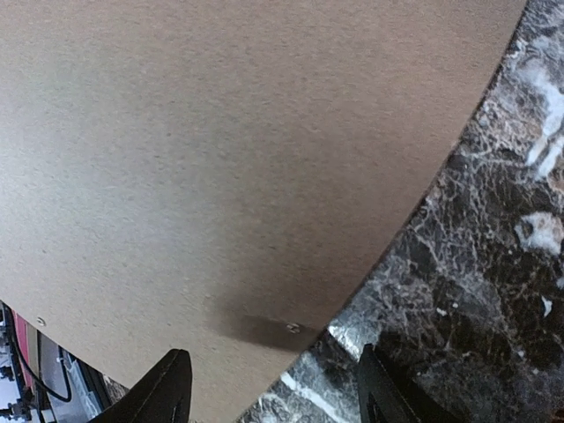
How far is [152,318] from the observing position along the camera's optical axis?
121 millimetres

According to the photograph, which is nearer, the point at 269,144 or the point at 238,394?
the point at 269,144

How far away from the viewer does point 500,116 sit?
74 millimetres

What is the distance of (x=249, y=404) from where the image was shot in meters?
0.123

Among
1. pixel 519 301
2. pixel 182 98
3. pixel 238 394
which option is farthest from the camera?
pixel 238 394

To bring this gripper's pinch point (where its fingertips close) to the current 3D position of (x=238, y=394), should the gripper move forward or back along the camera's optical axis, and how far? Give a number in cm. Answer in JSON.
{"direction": "forward", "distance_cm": 2.9}

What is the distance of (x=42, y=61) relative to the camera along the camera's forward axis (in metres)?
0.111

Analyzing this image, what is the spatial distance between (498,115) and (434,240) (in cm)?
4.6

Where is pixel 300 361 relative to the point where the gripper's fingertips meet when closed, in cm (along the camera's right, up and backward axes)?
(1.0, -0.8, -1.8)

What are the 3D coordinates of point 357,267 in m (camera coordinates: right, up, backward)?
(0.028, -0.019, -0.098)

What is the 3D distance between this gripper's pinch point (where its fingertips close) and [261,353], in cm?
2.1

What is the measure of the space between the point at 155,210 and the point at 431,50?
11.4cm

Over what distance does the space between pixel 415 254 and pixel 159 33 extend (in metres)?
0.123

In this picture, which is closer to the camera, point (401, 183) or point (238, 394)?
point (401, 183)

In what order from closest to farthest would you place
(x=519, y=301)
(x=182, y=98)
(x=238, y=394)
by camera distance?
(x=519, y=301) < (x=182, y=98) < (x=238, y=394)

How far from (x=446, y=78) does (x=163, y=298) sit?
0.441ft

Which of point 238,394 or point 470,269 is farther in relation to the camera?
point 238,394

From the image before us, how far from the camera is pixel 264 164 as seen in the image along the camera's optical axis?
99 millimetres

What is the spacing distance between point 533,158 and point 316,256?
0.079 meters

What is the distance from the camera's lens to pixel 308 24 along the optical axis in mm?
87

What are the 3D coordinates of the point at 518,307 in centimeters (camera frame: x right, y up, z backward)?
(7.4, -2.9, -6.7)

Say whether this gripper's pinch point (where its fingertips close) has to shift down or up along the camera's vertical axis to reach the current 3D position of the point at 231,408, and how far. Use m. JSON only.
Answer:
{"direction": "down", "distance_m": 0.044}

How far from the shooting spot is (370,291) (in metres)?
0.098

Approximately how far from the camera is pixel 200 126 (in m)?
0.101

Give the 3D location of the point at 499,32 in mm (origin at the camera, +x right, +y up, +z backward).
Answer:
(79, 63, -72)

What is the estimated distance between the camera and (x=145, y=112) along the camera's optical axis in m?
0.104

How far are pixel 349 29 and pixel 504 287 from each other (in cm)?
9.5
